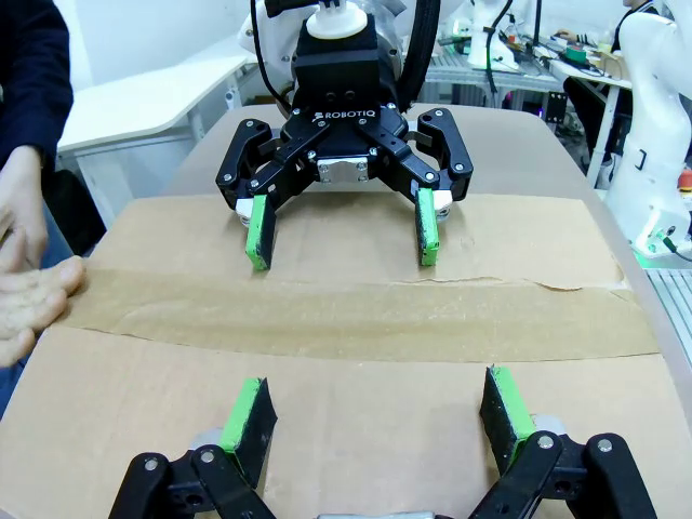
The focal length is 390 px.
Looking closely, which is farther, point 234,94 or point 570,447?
point 234,94

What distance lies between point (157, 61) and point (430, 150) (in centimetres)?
197.1

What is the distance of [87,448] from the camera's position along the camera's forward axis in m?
0.126

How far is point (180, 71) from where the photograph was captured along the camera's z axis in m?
1.031

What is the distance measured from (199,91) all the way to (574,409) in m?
0.955

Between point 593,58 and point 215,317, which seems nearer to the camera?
point 215,317

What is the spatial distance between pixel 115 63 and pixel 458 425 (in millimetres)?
1843

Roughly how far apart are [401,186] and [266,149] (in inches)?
3.55

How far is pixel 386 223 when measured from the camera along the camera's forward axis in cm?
24.4

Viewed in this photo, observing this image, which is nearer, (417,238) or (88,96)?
(417,238)

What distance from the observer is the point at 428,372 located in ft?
0.503

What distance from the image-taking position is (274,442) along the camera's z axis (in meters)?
0.133

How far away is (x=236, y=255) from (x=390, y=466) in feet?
0.483

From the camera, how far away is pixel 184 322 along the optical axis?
0.178 meters

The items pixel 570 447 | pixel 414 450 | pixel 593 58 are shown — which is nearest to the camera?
pixel 570 447

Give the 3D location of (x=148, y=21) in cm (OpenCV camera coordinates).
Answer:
(-98.4, -121.9, 151.1)

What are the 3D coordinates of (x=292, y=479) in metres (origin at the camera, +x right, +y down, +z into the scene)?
(-0.019, 0.075, 0.123)

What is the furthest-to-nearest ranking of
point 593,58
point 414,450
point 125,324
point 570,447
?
point 593,58 → point 125,324 → point 414,450 → point 570,447

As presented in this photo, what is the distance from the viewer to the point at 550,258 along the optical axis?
0.212 metres

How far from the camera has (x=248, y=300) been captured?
18.8 cm

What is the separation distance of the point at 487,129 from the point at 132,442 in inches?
24.32

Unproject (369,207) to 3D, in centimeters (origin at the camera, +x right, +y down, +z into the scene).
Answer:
(1.5, -3.9, 25.8)

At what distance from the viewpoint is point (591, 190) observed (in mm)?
443
